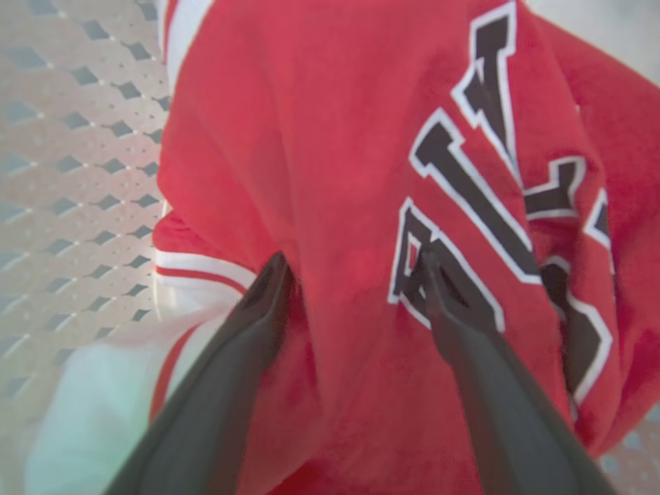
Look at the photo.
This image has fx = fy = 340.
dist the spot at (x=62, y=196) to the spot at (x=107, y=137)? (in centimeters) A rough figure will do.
Roughly 2 centimeters.

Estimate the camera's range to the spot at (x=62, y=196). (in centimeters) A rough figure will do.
Roughly 11 centimeters.

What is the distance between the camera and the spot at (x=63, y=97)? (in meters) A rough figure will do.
Roughly 0.10 meters.

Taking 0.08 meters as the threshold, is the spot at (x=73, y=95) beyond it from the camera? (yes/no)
Yes.

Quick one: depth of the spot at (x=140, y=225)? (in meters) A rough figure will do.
Roughly 0.14 meters.

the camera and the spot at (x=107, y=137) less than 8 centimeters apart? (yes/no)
No.

